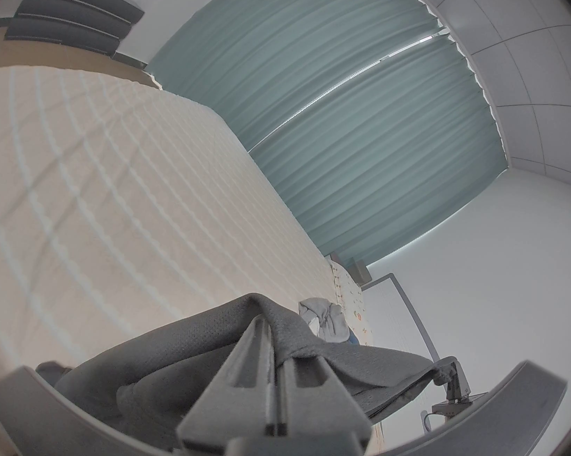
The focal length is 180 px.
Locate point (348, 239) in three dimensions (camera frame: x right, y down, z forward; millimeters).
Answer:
(654, 124, 1838)

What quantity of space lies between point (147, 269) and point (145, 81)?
7.362 feet

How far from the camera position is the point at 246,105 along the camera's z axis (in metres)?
1.405

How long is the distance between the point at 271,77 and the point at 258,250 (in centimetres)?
153.5

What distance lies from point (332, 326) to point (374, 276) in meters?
1.310

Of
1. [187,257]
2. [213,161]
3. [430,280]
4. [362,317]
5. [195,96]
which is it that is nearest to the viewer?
[187,257]

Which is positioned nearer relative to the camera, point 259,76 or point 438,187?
point 259,76

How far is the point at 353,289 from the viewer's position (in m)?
1.356

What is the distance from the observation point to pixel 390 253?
181.5 cm

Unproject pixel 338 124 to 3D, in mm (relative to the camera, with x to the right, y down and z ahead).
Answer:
(466, -893, 1408)

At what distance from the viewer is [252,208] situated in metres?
0.811

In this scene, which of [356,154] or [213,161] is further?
[356,154]

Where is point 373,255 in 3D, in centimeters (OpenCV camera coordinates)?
(96.9, 30.0, 188.3)

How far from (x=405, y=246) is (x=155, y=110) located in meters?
2.262

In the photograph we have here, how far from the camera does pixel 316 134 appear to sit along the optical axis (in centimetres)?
146.3

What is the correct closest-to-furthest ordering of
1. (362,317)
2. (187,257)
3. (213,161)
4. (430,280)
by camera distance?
(187,257) → (213,161) → (362,317) → (430,280)

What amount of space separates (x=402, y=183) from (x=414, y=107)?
724 mm

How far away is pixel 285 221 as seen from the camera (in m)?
1.156

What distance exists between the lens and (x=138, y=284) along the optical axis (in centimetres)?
24.2

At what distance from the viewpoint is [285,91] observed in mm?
1331

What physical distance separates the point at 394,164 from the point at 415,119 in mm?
485

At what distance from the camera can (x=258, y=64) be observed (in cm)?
124.4
